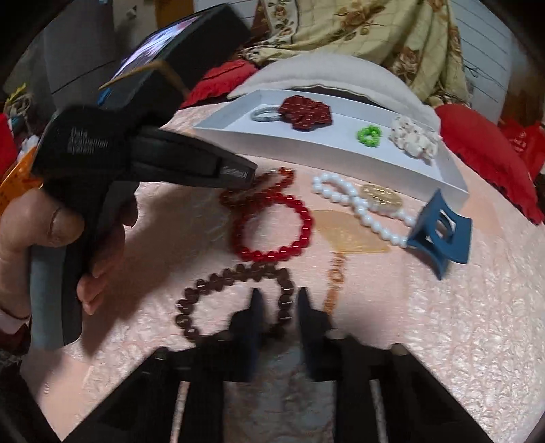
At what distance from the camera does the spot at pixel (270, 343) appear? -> 11.0 centimetres
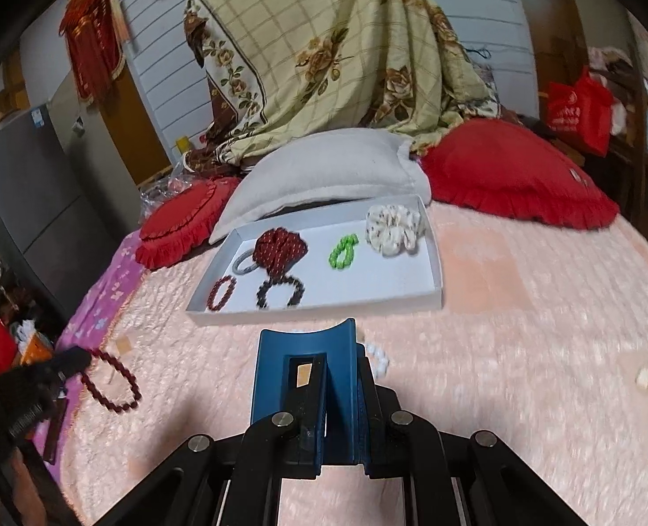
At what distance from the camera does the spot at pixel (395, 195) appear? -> 41.4 centimetres
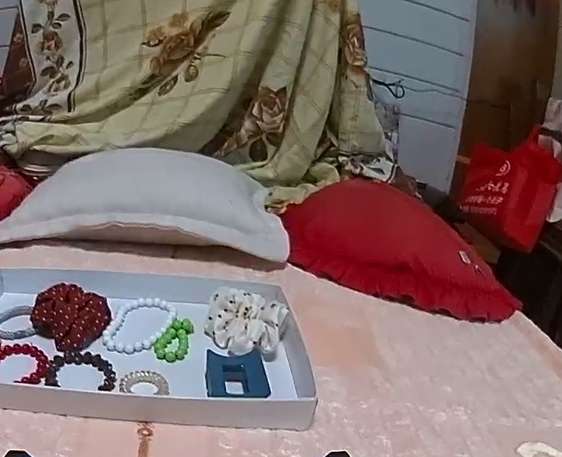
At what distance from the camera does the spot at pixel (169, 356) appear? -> 41.3 centimetres
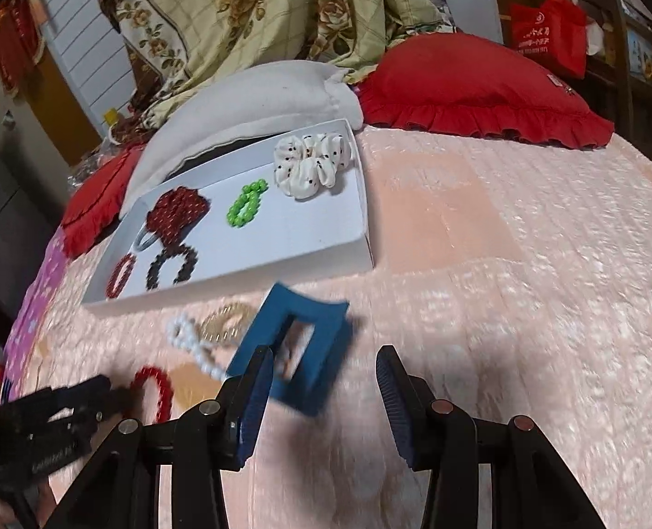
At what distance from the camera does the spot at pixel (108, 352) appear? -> 22.2 centimetres
